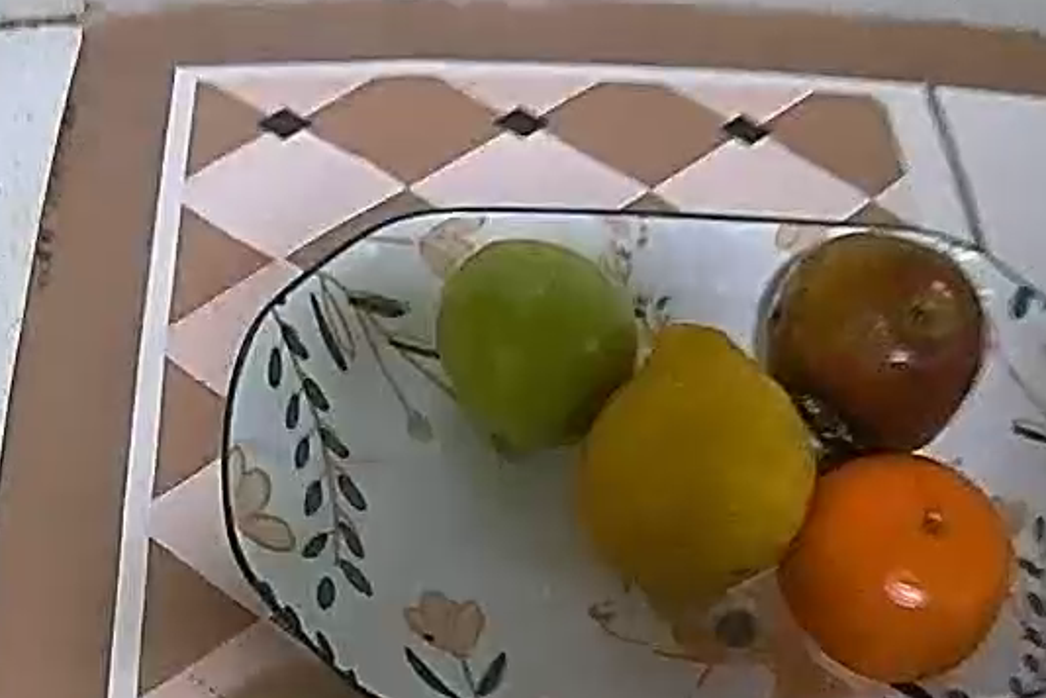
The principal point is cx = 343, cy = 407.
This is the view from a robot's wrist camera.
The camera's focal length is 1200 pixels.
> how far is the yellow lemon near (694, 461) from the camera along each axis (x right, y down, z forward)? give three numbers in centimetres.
(8.2, 0.9, 28.5)
